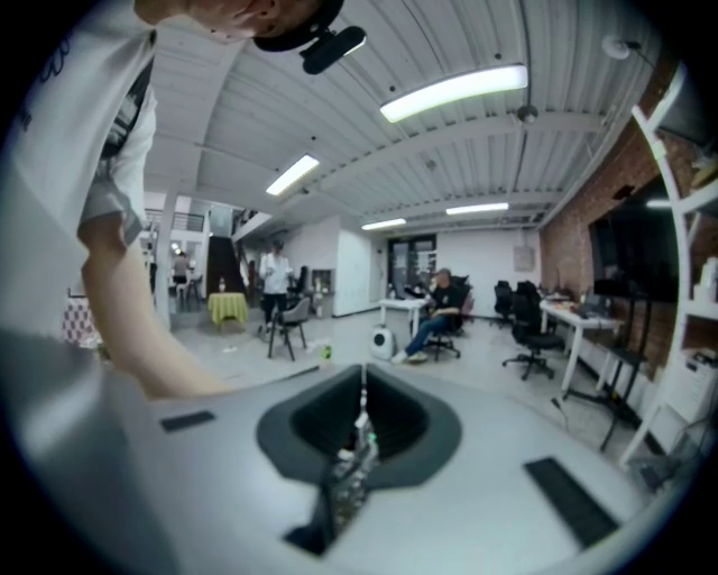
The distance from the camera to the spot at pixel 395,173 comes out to 2.56 m.
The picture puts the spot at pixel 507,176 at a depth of 2.05 m.
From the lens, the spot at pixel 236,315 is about 2.48 m away.
